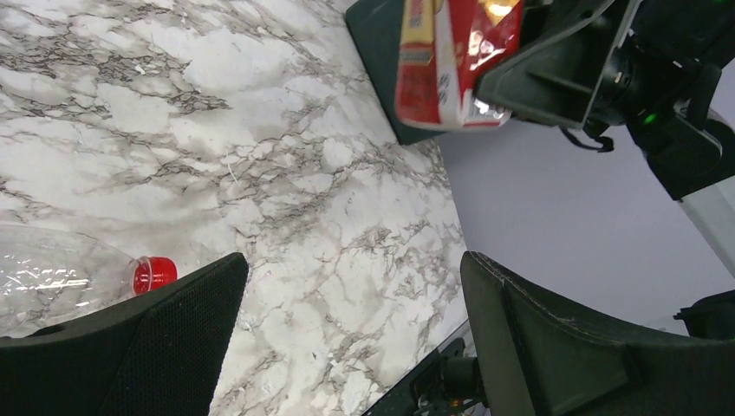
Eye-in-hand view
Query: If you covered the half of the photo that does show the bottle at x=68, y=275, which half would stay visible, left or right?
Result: Right.
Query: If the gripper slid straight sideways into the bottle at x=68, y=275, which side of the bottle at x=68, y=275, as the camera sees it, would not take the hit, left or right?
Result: Left.
